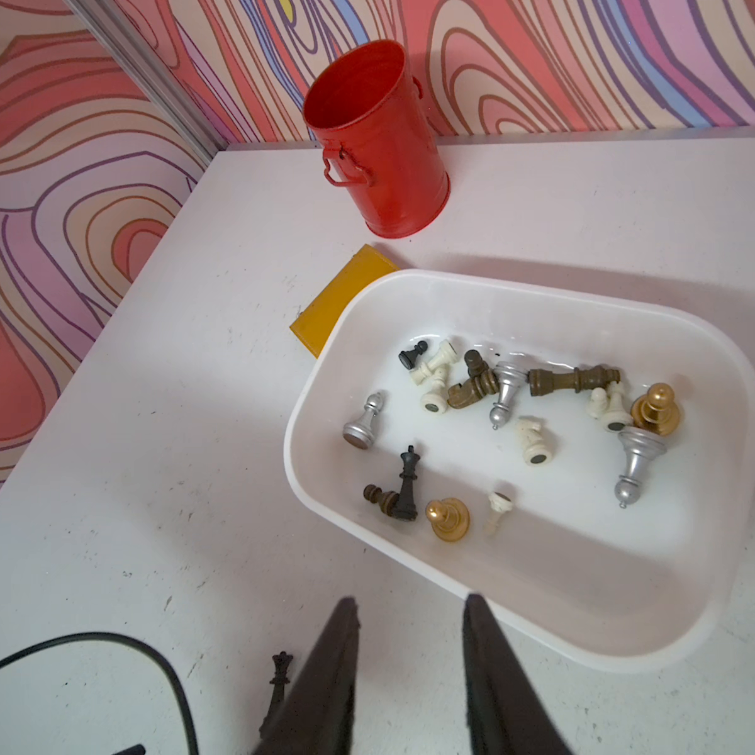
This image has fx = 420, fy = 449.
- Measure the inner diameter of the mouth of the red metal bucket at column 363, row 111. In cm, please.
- About 9cm.
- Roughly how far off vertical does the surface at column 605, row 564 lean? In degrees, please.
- About 89 deg.
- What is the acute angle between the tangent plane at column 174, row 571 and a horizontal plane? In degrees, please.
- About 0 deg.
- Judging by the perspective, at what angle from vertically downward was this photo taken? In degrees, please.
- About 38 deg.
